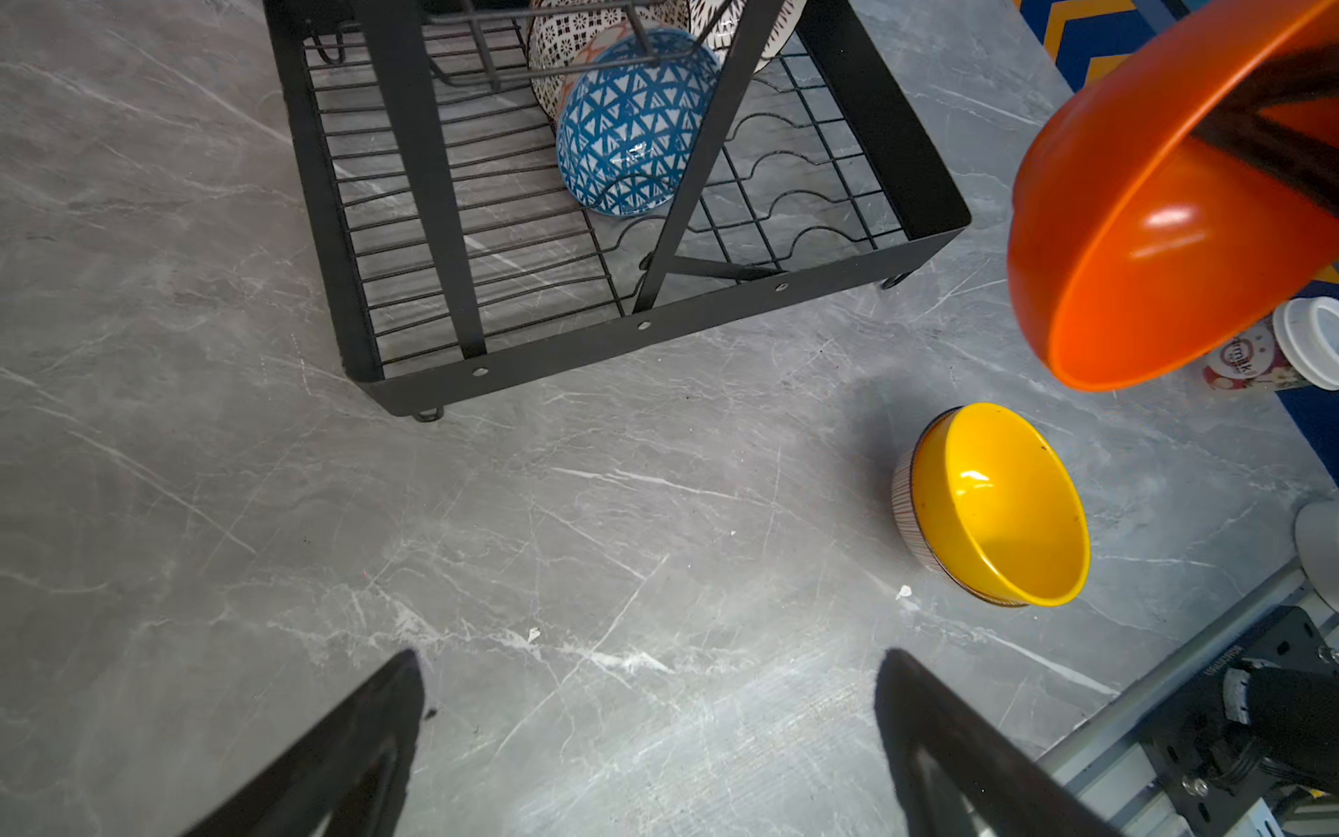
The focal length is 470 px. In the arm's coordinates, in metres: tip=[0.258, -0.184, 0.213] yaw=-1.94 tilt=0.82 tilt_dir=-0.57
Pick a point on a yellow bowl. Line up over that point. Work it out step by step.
Yellow bowl: pixel (1001, 521)
Where the gripper would land: (588, 615)
Gap right in the picture ~ 0.265 m
Gap up in the picture ~ 0.051 m
Picture right, in the arm's axes = (cos(yaw), sin(yaw)) = (cos(-1.94), sin(-1.94)) = (-0.361, -0.933)
Picture up, in the arm's axes = (-sin(yaw), cos(yaw)) = (0.933, -0.361)
Move = gap right * picture right + gap up * picture up = 0.265 * (-0.361, -0.933) + 0.051 * (0.933, -0.361) = (-0.048, -0.266) m
Goal = tip + move = (0.258, -0.184) + (-0.048, -0.266) = (0.210, -0.450) m
Distance to move = sqrt((-0.048)**2 + (-0.266)**2) = 0.270 m
Already lined up (within 0.02 m)? 0.270 >= 0.02, so no
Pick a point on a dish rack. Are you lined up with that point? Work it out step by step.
Dish rack: pixel (402, 117)
Where the gripper would land: (588, 615)
Gap right in the picture ~ -0.065 m
Gap up in the picture ~ 0.118 m
Picture right, in the arm's axes = (cos(yaw), sin(yaw)) = (cos(-1.94), sin(-1.94)) = (-0.361, -0.933)
Picture up, in the arm's axes = (-sin(yaw), cos(yaw)) = (0.933, -0.361)
Move = gap right * picture right + gap up * picture up = -0.065 * (-0.361, -0.933) + 0.118 * (0.933, -0.361) = (0.134, 0.018) m
Goal = tip + move = (0.258, -0.184) + (0.134, 0.018) = (0.392, -0.166) m
Distance to move = sqrt(0.134**2 + 0.018**2) = 0.135 m
Lined up (within 0.02 m)? 0.135 >= 0.02, so no
